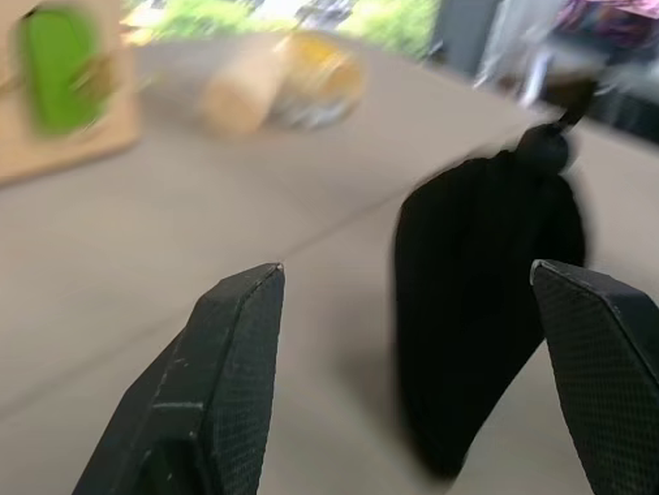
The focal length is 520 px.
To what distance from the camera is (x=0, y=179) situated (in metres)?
0.303

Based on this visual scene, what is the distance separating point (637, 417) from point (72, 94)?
33.2 cm

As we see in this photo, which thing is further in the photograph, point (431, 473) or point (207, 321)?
point (431, 473)

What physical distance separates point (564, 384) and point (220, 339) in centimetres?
5.9

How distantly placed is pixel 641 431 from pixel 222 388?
0.176ft

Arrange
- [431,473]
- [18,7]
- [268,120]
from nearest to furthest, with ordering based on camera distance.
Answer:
1. [431,473]
2. [18,7]
3. [268,120]

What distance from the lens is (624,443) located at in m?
0.067

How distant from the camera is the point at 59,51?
0.293 m

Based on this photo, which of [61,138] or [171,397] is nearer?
[171,397]

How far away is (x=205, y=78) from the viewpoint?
1.327 ft

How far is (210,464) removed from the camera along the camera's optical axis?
6.2 centimetres

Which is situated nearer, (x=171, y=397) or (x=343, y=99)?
(x=171, y=397)

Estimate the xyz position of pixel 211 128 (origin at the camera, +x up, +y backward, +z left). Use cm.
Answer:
(9.8, -42.6, 9.6)

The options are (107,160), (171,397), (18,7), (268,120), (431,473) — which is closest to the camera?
(171,397)

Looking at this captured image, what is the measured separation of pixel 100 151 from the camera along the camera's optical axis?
34.8cm

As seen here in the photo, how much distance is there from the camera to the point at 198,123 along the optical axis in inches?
16.84

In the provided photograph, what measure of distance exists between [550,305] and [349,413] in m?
0.139

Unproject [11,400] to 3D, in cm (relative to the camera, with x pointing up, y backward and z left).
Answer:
(-5.8, -20.1, 12.1)

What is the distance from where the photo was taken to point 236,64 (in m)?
0.404

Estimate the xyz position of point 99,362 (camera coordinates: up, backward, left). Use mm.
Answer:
(-49, -222, 97)

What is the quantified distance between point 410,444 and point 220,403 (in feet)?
0.525

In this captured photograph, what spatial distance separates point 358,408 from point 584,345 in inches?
5.99

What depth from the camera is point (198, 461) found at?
0.197ft
